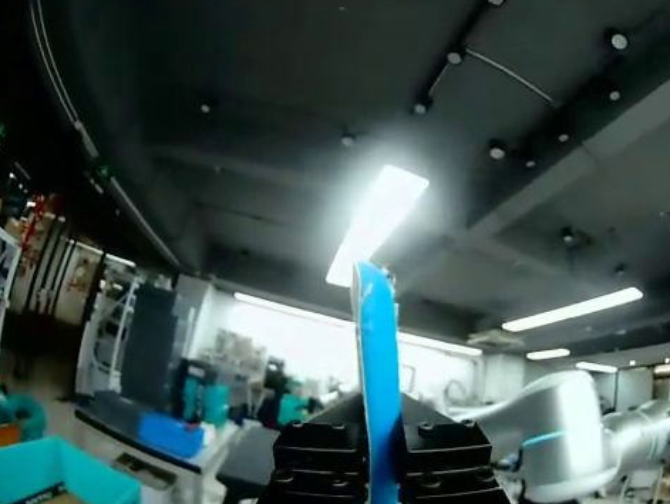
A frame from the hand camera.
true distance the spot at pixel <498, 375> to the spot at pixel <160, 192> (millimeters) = 5915
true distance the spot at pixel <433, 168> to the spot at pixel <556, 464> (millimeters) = 2304
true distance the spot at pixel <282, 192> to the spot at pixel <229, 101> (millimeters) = 1143
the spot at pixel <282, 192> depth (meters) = 3.041
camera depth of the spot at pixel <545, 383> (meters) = 0.292
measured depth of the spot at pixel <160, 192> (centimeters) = 332.8
